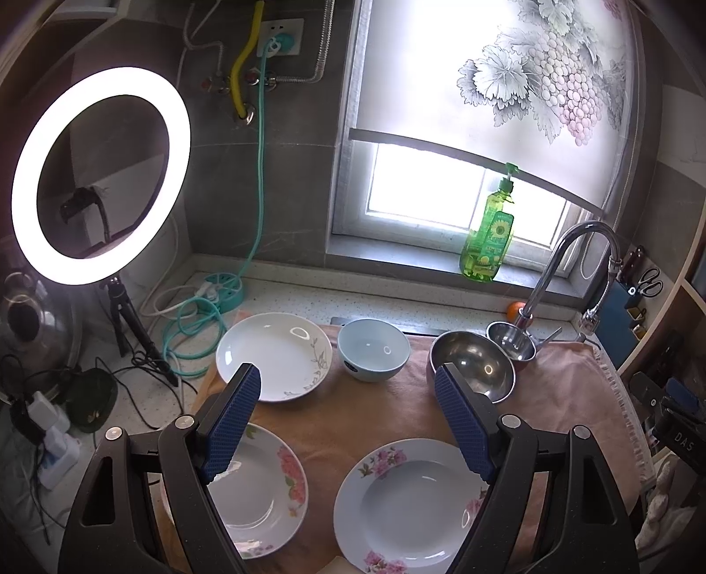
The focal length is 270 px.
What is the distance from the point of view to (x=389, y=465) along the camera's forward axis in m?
0.280

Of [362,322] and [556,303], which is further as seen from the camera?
[556,303]

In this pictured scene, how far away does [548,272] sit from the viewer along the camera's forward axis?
415mm

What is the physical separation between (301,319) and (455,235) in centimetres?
47.4

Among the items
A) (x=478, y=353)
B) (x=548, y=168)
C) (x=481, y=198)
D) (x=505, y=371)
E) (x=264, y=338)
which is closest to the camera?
(x=505, y=371)

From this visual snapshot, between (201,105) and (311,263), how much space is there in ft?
1.477

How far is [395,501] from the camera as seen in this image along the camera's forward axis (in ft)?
0.830

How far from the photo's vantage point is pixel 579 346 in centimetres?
49.8

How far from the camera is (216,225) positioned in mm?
581

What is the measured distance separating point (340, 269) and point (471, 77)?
547 millimetres

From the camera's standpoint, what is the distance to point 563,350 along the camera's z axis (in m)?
0.490

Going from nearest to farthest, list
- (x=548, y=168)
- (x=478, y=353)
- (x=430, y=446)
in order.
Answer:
(x=430, y=446) → (x=478, y=353) → (x=548, y=168)

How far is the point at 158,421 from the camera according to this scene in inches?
12.46

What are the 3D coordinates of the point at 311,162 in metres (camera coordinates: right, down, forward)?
(-0.071, -0.257, 0.489)

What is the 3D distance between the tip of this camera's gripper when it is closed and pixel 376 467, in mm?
229

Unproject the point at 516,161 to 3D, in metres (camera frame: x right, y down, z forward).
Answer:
(0.398, -0.311, 0.495)

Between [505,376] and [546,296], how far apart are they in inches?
16.98

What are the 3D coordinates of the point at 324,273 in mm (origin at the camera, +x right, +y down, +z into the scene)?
(-54, -45, 626)

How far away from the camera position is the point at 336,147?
0.471m

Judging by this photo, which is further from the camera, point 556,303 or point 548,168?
point 556,303

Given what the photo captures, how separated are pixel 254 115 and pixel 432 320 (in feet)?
1.918

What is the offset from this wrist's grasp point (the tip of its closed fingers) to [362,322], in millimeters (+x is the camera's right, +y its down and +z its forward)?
(23, 12, 305)

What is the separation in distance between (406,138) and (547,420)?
2.038 feet

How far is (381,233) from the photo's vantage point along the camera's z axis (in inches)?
27.21

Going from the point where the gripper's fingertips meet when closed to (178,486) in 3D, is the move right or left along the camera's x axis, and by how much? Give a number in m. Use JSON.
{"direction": "left", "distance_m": 0.042}

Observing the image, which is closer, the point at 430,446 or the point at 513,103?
the point at 430,446

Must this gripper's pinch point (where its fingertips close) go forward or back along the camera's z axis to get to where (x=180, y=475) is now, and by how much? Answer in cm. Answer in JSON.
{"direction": "back", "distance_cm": 8.2}
